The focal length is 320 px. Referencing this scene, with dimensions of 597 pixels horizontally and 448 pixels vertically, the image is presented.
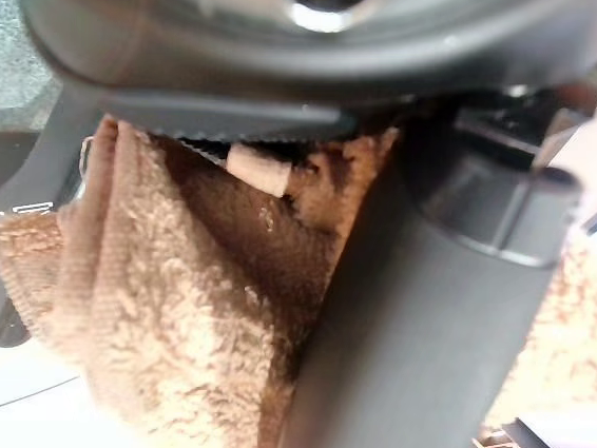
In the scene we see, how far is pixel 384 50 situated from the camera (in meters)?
0.048

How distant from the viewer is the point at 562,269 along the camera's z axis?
0.240 ft

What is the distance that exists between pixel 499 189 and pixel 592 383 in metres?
0.069

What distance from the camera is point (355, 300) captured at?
6.5 centimetres

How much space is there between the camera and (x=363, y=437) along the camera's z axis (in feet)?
0.210

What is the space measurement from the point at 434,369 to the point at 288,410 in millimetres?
41

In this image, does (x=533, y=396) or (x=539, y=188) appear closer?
(x=539, y=188)

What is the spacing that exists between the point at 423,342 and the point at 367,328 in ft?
0.036

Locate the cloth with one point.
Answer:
[162,330]

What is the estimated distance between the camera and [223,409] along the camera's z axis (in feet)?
0.258

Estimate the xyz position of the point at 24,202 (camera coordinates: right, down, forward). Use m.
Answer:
(-0.227, -0.017, 0.279)

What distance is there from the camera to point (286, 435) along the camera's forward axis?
78 mm

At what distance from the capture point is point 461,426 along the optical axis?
0.198 feet

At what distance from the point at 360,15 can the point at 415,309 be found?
4.8 centimetres

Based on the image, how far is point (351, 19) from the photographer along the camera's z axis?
45 mm

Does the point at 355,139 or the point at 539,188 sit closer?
the point at 539,188

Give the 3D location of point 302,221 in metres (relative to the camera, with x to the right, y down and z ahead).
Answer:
(0.001, 0.000, 0.078)
